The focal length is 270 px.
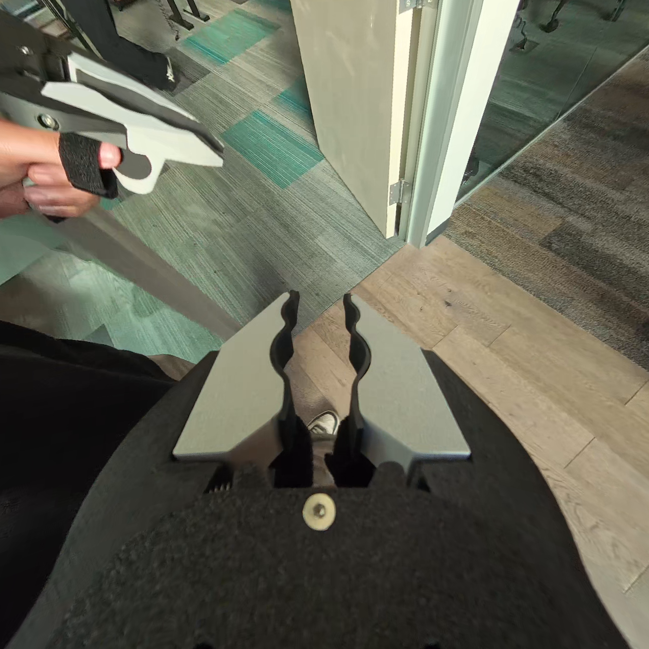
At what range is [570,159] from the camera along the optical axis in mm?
1477

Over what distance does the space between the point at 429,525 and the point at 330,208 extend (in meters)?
1.772

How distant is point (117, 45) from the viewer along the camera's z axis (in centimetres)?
179.0

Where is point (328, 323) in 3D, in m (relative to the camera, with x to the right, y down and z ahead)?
(0.018, -0.006, 1.358)

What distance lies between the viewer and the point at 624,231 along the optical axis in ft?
4.154

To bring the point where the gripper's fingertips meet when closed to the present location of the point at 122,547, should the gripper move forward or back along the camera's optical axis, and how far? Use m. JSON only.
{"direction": "back", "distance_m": 0.104}

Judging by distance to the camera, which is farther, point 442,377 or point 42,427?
point 42,427

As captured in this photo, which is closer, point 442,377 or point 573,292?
point 442,377

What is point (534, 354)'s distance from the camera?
1.126 metres

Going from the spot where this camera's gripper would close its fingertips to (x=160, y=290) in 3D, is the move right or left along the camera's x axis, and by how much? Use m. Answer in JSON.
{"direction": "left", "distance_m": 0.376}

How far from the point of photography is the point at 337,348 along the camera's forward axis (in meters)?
1.296

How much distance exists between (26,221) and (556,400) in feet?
10.932

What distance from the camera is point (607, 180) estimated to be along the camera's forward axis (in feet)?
4.546

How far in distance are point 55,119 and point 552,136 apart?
224.5 cm

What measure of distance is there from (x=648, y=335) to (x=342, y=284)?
1264 millimetres

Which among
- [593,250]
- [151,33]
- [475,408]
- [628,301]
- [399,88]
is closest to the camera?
[475,408]

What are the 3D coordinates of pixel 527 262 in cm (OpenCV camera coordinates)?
(96.1, -29.4, 129.0)

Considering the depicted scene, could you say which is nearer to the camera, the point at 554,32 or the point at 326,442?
the point at 326,442

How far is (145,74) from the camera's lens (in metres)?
2.070

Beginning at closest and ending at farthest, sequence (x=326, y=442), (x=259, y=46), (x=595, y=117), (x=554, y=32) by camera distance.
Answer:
(x=326, y=442) < (x=595, y=117) < (x=554, y=32) < (x=259, y=46)

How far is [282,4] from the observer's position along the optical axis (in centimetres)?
288.9

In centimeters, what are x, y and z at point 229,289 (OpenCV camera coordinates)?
(-54.6, -20.1, 156.3)

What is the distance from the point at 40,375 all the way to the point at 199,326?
1.403m

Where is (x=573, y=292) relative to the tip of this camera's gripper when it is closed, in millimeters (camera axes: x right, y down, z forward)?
(1096, -127, 1044)

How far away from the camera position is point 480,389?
1.112 metres

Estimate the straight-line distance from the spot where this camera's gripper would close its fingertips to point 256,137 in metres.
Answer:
2.445

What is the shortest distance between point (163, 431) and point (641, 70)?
294.1 centimetres
